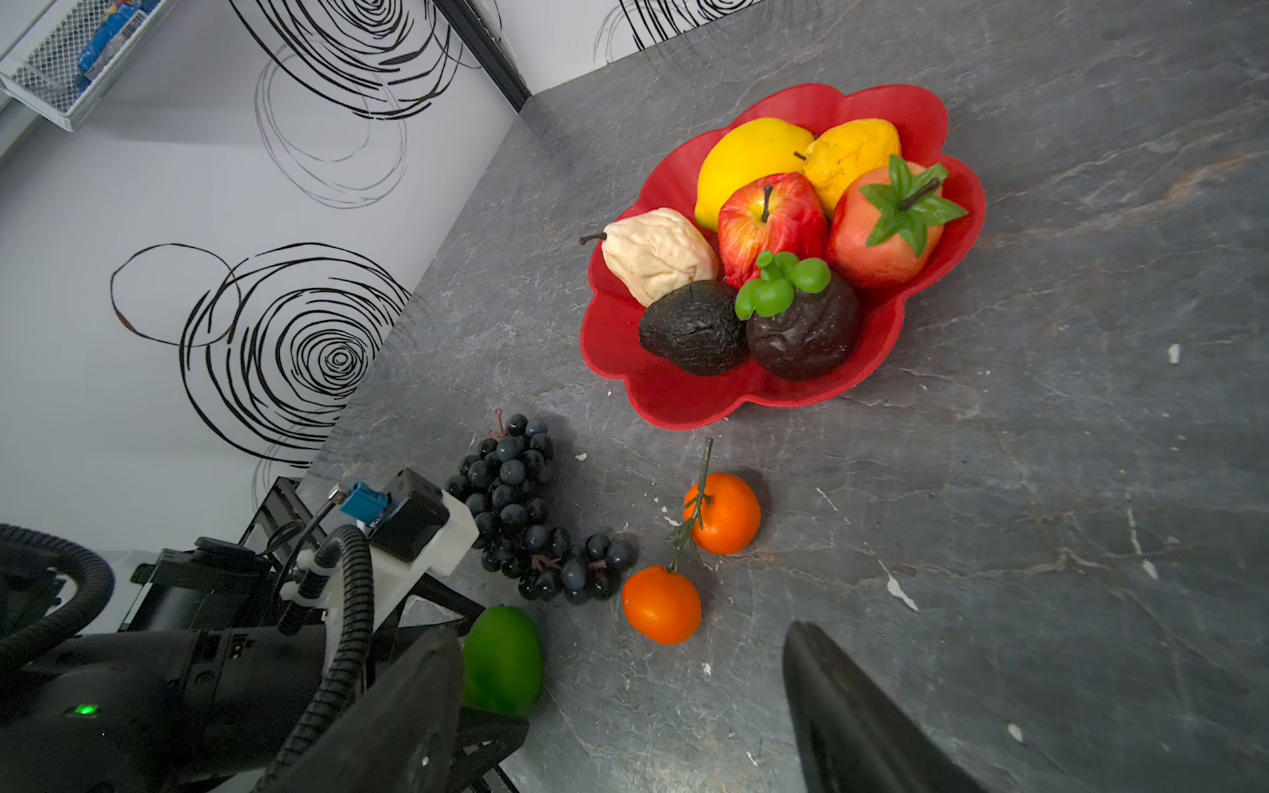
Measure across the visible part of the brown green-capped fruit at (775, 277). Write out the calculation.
Physical size ≈ 3.0 cm
Endpoints: (762, 252), (790, 306)
Size in pixels = √((790 - 762)² + (306 - 252)²) = 61 px
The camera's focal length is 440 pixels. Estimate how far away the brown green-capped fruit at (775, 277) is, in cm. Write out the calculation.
Distance = focal length × physical size / size in pixels = 440 × 3.0 / 61 = 21.6 cm
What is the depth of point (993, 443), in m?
0.21
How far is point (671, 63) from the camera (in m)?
0.55
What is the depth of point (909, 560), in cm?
21.1
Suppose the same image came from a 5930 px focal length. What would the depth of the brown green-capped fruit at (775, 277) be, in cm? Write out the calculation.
Distance = focal length × physical size / size in pixels = 5930 × 3.0 / 61 = 291.6 cm
